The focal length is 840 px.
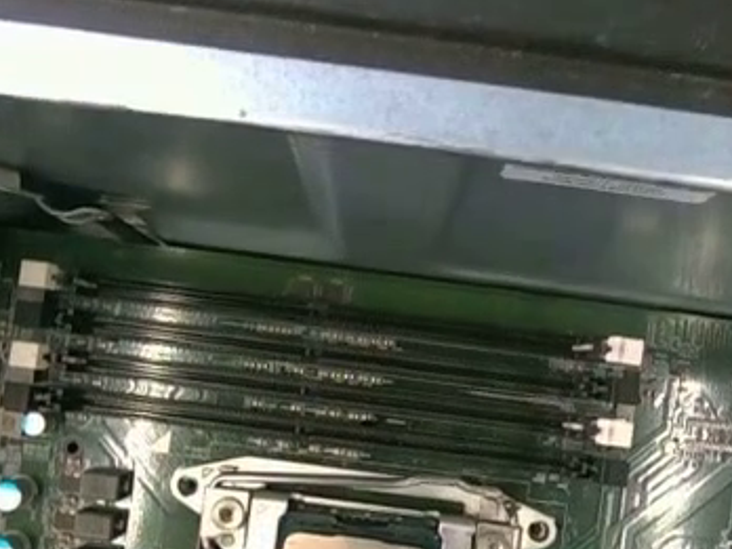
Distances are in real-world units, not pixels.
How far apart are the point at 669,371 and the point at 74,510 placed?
163 mm

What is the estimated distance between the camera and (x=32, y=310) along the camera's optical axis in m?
0.208

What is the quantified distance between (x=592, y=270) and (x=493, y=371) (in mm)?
44

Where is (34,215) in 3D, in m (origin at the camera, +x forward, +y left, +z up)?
(0.215, 0.084, 0.015)

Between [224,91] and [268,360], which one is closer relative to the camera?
[224,91]

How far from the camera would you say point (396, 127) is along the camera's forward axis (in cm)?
7.7

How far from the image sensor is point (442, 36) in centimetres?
7.7

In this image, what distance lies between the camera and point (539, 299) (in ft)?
0.726

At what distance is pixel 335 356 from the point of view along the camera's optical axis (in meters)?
0.220

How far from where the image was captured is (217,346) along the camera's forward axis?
221 millimetres

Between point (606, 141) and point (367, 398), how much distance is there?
15.1cm

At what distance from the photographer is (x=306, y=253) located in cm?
21.8

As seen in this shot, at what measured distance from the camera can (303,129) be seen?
77 millimetres

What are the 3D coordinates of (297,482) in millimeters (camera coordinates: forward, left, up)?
(214, 18, -54)

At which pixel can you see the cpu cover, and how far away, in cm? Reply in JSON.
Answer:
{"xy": [371, 514], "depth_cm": 21.3}

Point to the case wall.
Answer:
(407,165)

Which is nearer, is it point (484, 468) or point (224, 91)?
point (224, 91)

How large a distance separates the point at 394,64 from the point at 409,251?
0.122 m
